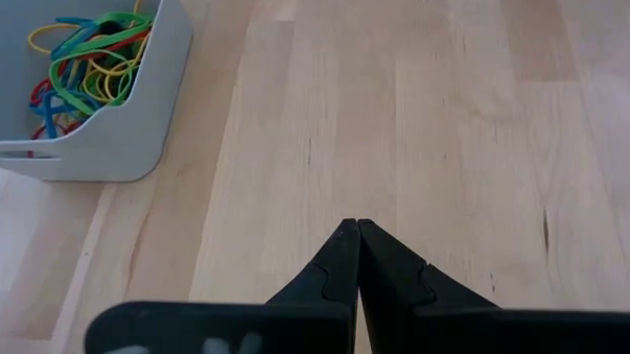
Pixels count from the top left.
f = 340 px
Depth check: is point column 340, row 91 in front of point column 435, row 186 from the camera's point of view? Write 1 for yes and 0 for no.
0
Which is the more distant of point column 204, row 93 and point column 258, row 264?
point column 204, row 93
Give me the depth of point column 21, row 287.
25.0 centimetres
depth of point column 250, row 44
31.9 centimetres
